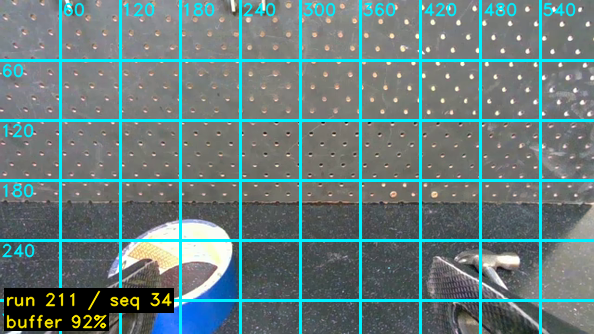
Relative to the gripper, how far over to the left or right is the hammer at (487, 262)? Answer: right by 6.7 in
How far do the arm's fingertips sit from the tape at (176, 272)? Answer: roughly 8.9 in
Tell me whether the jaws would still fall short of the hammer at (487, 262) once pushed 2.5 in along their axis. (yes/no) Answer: yes
